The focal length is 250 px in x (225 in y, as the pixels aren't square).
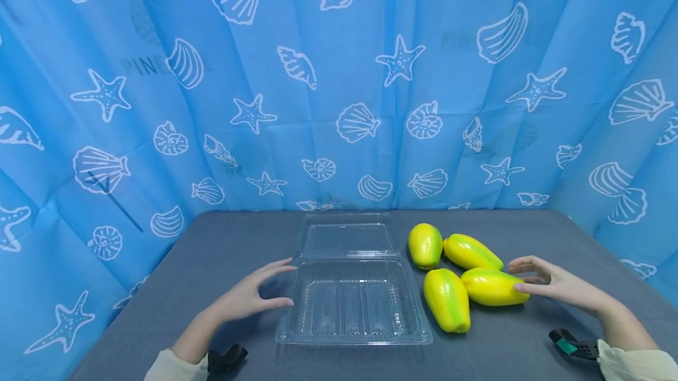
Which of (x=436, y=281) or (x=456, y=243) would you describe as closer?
(x=436, y=281)

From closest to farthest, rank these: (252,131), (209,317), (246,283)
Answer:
(209,317) → (246,283) → (252,131)

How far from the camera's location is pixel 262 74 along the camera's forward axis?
1.628ft

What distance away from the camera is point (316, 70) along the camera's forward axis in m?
0.493

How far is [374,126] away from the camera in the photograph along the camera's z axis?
56.2 cm

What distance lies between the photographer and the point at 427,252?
0.507m

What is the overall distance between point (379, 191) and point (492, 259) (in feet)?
0.958

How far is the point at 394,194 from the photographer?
2.196 feet

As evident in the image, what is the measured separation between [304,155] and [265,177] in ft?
0.421

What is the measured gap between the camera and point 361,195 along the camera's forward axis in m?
0.679

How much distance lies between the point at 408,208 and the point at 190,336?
563 mm

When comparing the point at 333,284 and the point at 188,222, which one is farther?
the point at 188,222

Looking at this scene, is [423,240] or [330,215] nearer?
[423,240]

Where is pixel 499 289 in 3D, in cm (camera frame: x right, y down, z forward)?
(27.5, 18.7, 42.0)

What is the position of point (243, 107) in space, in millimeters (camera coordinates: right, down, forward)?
(-197, -196, 542)

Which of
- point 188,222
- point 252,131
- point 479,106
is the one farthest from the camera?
point 188,222

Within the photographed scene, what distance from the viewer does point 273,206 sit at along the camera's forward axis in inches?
29.11

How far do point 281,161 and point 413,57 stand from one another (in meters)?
0.377

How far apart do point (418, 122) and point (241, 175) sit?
1.524 ft

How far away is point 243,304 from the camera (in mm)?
374

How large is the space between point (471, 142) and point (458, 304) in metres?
0.378

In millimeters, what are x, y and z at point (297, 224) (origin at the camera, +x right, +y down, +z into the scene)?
(-93, 100, 638)

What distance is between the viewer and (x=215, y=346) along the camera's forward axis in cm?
38.0
